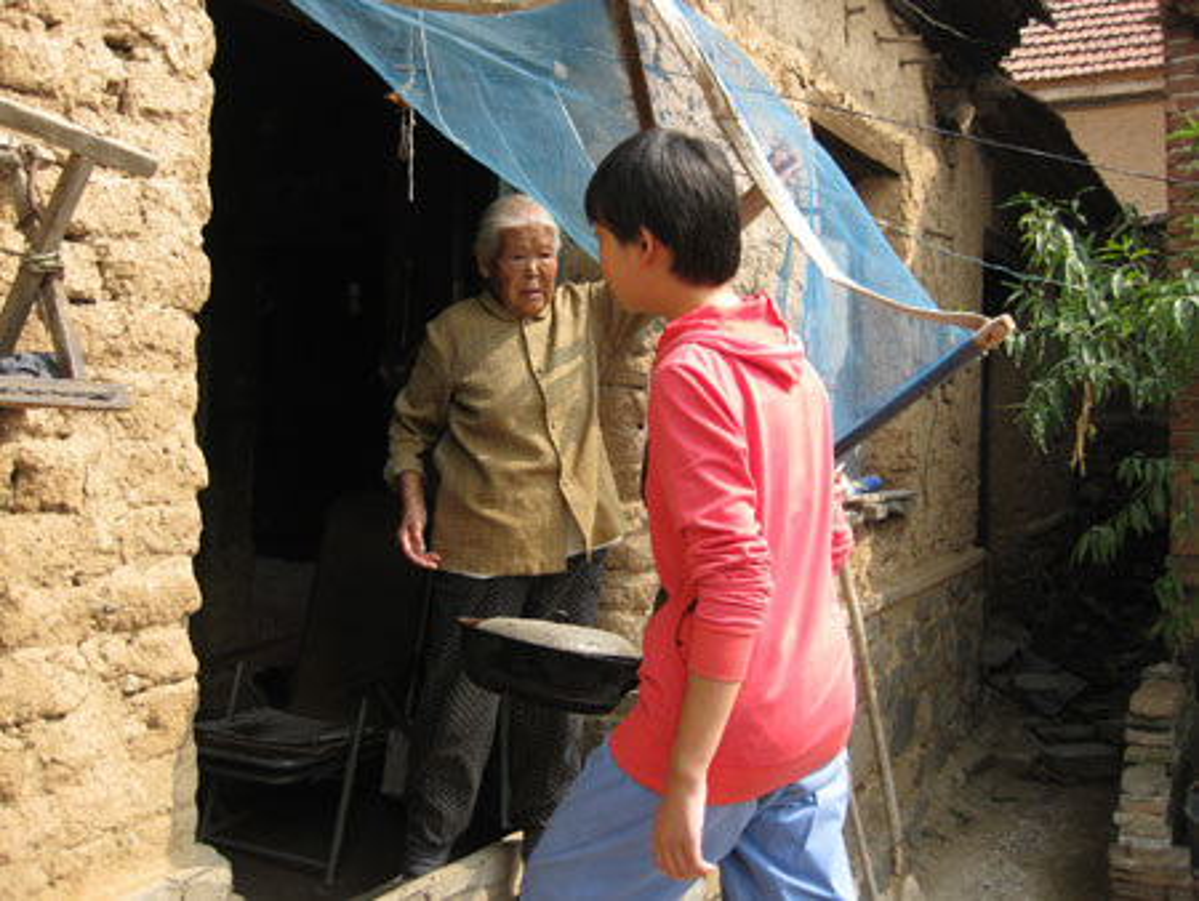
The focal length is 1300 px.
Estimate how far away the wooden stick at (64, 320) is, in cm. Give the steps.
Edge pixels: (50, 275), (78, 380)
Real span ≈ 17.1 cm
Span in the image = √((78 - 50)² + (380 - 275)²) = 109 px
Distance from the camera = focal length · real span / span in the image = 1300 · 17.1 / 109 = 203.9 cm
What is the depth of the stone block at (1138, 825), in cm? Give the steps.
Edge pixels: (1113, 822), (1171, 829)
Real span ≈ 23.5 cm
Span in the image = √((1171 - 1113)² + (829 - 822)²) = 58 px
Distance from the camera = focal length · real span / span in the image = 1300 · 23.5 / 58 = 526.7 cm
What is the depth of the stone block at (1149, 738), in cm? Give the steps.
Edge pixels: (1124, 735), (1175, 739)
Real span ≈ 22.2 cm
Span in the image = √((1175 - 1124)² + (739 - 735)²) = 51 px
Distance from the camera = focal length · real span / span in the image = 1300 · 22.2 / 51 = 565.9 cm
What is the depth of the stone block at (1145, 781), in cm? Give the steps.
Edge pixels: (1120, 781), (1171, 781)
Real span ≈ 21.1 cm
Span in the image = 1171 - 1120 = 51 px
Distance from the camera = focal length · real span / span in the image = 1300 · 21.1 / 51 = 537.8 cm
